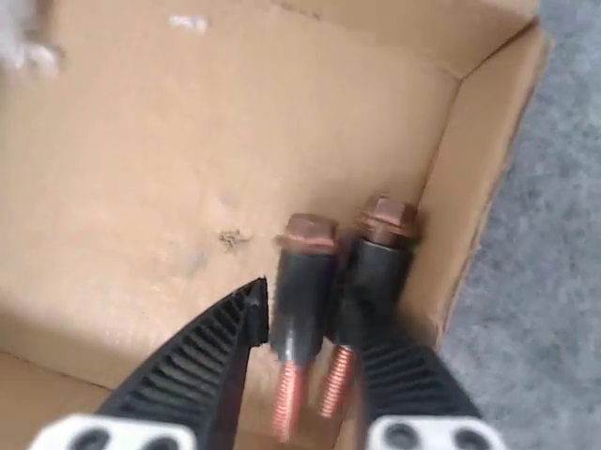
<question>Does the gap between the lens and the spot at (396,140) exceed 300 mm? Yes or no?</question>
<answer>No.</answer>
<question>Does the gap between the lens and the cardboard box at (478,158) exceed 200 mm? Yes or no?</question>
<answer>No.</answer>
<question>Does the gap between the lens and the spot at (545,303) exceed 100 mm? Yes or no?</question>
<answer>Yes.</answer>
